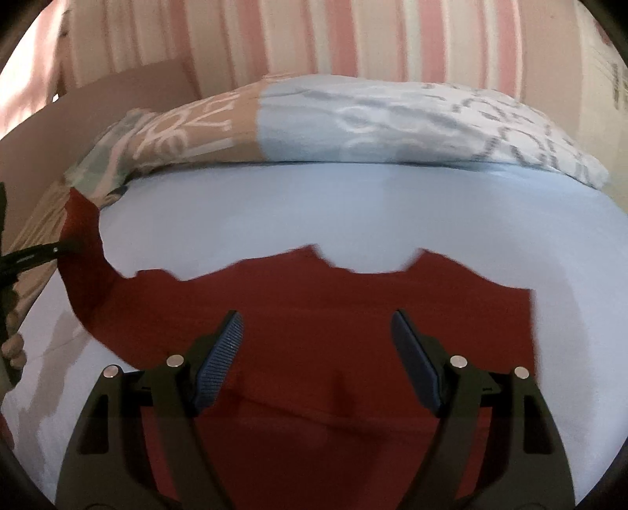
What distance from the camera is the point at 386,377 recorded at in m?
0.18

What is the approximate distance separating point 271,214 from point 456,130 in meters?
0.45

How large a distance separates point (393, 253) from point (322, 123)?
13.77 inches

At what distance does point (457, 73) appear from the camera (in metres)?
0.95

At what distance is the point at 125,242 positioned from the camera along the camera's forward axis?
40.1cm

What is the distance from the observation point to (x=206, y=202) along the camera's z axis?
46.5 cm

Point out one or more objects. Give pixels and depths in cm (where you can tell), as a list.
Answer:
- pink striped wall (353,35)
- light blue bed sheet (353,207): 38.7 cm
- raised sleeve (87,252)
- dark red knit sweater (314,314): 23.9 cm

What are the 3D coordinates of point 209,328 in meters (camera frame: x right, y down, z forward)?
(-0.115, 0.084, 0.238)

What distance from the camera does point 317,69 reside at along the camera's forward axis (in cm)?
113.0

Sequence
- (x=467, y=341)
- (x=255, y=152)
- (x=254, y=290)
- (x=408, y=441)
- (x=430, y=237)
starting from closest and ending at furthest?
(x=408, y=441) < (x=467, y=341) < (x=254, y=290) < (x=430, y=237) < (x=255, y=152)

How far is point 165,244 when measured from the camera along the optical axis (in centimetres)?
37.5

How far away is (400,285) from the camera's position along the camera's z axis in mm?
253

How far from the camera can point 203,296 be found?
0.28 m

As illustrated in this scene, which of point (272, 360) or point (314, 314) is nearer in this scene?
point (272, 360)

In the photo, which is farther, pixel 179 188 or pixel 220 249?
pixel 179 188

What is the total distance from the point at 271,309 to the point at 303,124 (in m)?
0.42

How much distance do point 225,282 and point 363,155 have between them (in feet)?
1.29

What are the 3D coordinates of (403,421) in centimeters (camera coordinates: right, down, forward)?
(7.1, 13.6, 14.8)
